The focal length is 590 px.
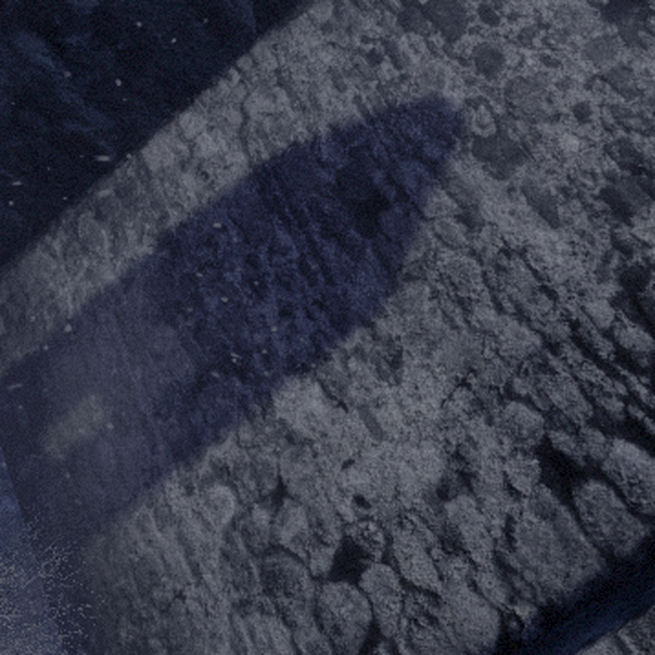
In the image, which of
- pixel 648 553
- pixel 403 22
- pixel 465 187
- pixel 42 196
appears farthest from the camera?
pixel 42 196

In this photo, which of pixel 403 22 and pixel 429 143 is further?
pixel 403 22

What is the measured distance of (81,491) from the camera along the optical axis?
3.53 m

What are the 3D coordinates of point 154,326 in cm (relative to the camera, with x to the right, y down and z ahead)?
(-98, 1, 363)

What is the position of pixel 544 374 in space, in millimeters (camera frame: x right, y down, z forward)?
(967, 209, 2475)

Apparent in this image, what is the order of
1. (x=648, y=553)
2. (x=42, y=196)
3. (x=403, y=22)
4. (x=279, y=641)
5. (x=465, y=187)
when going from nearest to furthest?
(x=648, y=553)
(x=279, y=641)
(x=465, y=187)
(x=403, y=22)
(x=42, y=196)

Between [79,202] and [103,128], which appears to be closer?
[103,128]

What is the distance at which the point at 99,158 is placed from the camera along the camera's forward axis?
4133 mm

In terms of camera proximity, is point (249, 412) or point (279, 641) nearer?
point (279, 641)

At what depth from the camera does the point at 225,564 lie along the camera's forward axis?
2.95 meters

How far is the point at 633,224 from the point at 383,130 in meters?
1.45

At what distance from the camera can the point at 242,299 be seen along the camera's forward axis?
3.39 metres

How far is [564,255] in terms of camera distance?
2587mm

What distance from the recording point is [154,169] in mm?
4024

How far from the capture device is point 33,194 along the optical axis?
4.14 m

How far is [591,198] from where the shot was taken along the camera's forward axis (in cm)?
260

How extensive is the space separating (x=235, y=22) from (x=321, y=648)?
3537mm

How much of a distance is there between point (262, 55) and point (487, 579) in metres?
3.31

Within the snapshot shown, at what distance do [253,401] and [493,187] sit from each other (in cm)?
165

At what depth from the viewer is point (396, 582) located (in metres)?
2.52

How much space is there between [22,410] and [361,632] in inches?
101

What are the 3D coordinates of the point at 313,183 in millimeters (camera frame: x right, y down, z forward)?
(-52, -793, 3392)

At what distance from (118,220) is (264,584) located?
8.11 ft
